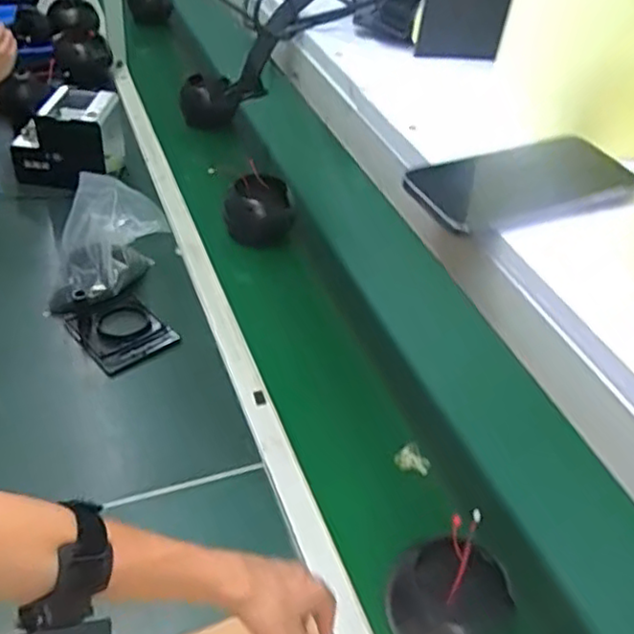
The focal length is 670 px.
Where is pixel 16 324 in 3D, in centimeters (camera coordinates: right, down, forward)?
(-47.6, 1.1, 106.7)

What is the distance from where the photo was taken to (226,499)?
32.26 inches

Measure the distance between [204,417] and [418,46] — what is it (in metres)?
0.523

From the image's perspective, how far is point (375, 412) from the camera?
1152 millimetres

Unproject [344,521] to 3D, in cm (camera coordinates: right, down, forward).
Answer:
(4.5, 33.6, 110.6)

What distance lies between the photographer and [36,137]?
1.226m

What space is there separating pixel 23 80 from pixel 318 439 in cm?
90.3

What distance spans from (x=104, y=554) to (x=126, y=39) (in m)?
1.617

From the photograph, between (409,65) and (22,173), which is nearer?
(409,65)

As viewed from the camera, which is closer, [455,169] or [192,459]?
[455,169]

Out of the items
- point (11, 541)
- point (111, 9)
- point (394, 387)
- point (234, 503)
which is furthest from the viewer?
point (111, 9)

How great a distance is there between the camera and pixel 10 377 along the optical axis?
39.74 inches

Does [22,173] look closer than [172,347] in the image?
No

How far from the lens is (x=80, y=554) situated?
419 mm

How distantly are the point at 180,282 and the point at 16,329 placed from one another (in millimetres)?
264

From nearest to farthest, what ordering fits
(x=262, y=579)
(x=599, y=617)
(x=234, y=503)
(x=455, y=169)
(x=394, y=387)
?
(x=455, y=169) < (x=262, y=579) < (x=234, y=503) < (x=599, y=617) < (x=394, y=387)

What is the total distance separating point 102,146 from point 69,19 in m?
0.783

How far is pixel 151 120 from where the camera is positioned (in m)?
1.668

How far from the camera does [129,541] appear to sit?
45.2cm

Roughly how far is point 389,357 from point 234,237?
360 mm

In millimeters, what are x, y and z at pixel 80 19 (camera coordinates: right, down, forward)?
(-625, -787, 1780)

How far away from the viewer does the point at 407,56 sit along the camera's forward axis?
23.53 inches

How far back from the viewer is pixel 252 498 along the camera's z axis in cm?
82.3
